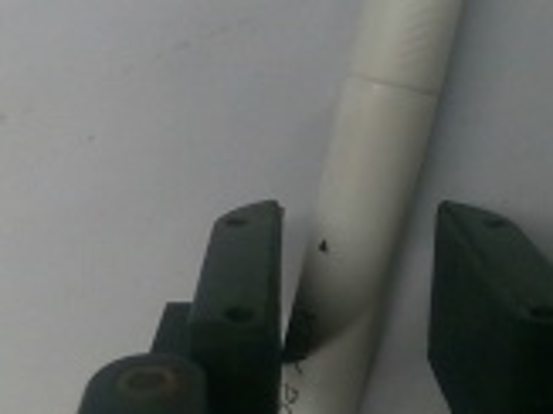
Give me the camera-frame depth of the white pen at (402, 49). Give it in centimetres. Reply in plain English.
9.6 cm.
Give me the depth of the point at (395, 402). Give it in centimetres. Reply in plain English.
11.2 cm.
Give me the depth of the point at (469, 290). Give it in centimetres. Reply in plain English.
7.9 cm.
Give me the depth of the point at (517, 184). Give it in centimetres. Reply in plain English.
10.2 cm.
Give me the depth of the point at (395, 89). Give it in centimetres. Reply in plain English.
9.6 cm.
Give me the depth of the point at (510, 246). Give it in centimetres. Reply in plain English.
8.1 cm.
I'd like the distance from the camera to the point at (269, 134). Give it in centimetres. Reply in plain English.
The camera is 11.1 cm from the point at (269, 134).
